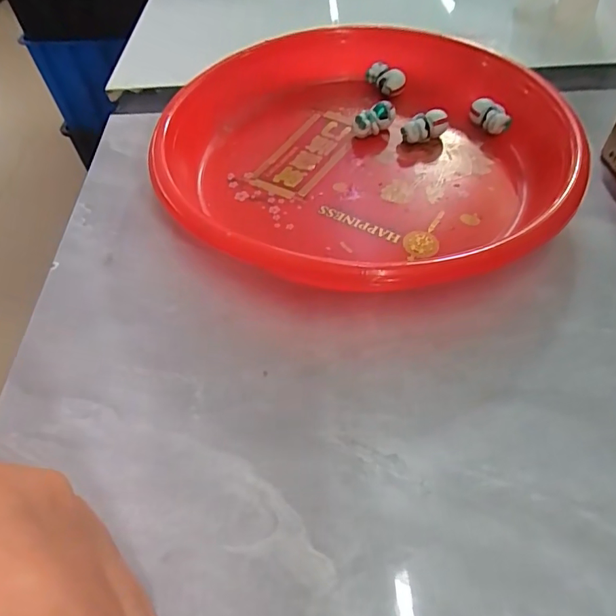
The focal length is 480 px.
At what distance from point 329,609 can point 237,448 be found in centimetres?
5.5

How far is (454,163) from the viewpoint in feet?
0.82

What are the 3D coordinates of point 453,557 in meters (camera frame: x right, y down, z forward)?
(0.042, 0.073, 0.141)

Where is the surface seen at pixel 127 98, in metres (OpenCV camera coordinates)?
(-0.113, -0.131, 0.301)

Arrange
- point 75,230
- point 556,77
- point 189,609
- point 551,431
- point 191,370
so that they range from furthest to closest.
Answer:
point 556,77
point 75,230
point 191,370
point 551,431
point 189,609

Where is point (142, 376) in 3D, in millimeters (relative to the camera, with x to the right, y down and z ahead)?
(-62, 26, 181)

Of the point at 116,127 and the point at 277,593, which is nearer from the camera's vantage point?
the point at 277,593

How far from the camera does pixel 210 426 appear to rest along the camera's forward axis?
168 mm

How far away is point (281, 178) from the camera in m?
0.24

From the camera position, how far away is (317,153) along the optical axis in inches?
10.20

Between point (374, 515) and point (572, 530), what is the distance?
5.9 cm

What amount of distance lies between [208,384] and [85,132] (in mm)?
1264

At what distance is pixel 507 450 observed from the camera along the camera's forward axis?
160mm

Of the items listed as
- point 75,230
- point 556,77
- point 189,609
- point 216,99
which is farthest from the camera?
point 556,77

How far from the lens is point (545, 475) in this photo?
15.4 centimetres

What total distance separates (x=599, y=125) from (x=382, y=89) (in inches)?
5.11

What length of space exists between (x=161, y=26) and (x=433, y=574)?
82.2 centimetres

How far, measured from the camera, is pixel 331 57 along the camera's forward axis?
29.1cm

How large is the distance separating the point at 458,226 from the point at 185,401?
0.14 meters

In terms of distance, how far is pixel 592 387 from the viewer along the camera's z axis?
17.2 cm

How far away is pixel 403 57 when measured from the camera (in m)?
0.28

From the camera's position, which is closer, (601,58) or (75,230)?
(75,230)
